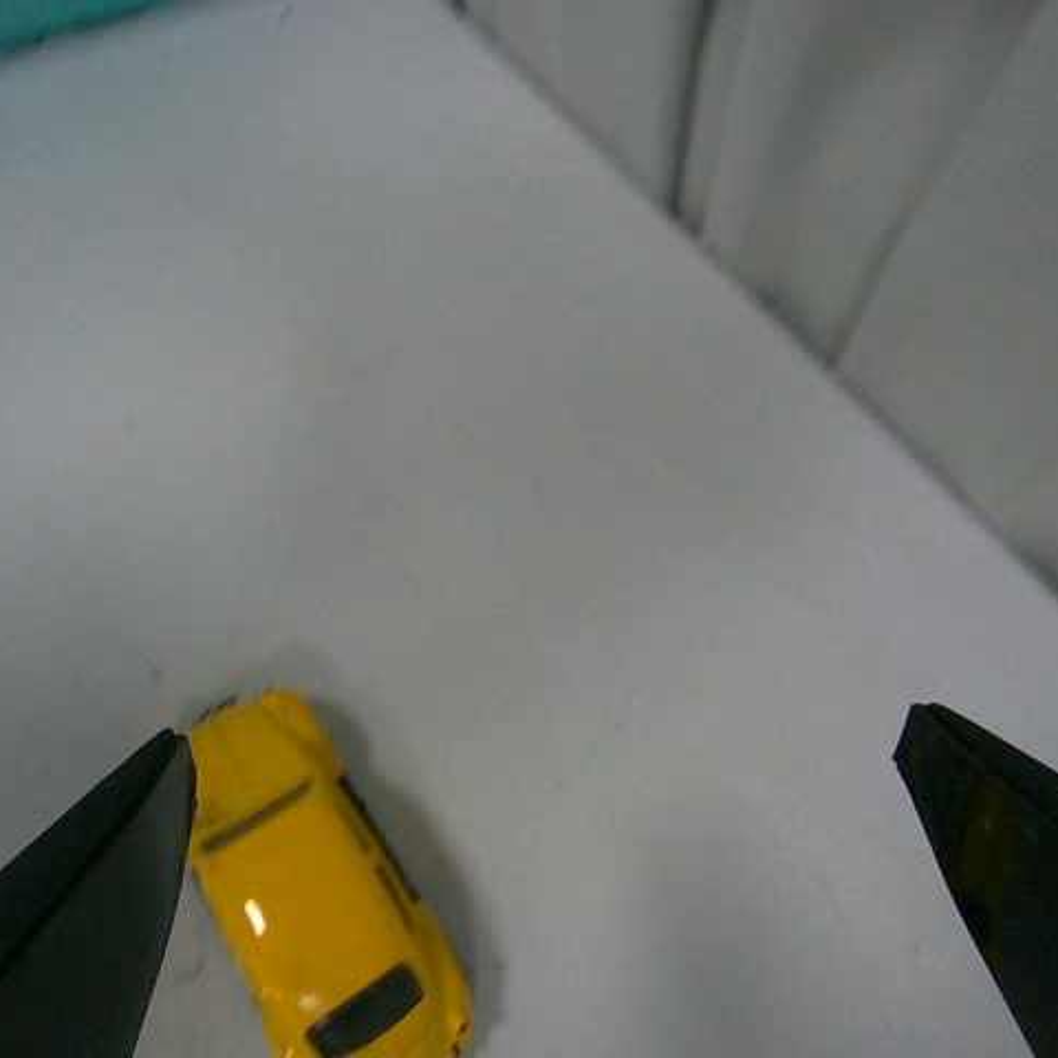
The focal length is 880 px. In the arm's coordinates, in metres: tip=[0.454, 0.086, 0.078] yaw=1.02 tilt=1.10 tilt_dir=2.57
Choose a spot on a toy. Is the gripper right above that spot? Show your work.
Toy: at (318, 884)
Where the gripper would land: (448, 924)
Gap right in the picture ≈ -0.030 m
Gap up in the picture ≈ 0.006 m
Picture right, in the arm's axes = (cos(yaw), sin(yaw)) = (cos(1.02), sin(1.02)) = (0.523, 0.852)
Picture up, in the arm's axes = (-sin(yaw), cos(yaw)) = (-0.852, 0.523)
Move = gap right × picture right + gap up × picture up = -0.030 × (0.523, 0.852) + 0.006 × (-0.852, 0.523) = (-0.021, -0.022) m
Goal = tip + move = (0.454, 0.086) + (-0.021, -0.022) = (0.433, 0.064) m
Length of the move = √((-0.021)² + (-0.022)²) = 0.030 m
Lined up (within 0.02 m)? 0.030 ≥ 0.02, so no
